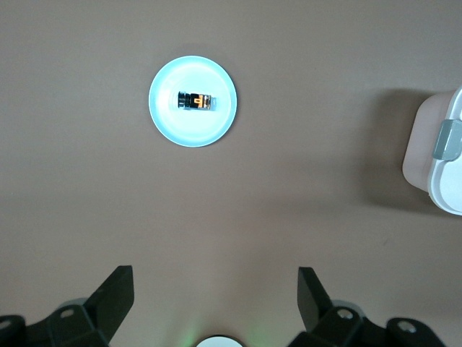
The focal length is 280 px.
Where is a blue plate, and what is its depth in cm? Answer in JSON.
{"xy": [190, 128], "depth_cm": 60.4}
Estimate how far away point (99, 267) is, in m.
0.68
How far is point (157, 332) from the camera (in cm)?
70.7
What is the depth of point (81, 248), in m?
0.67
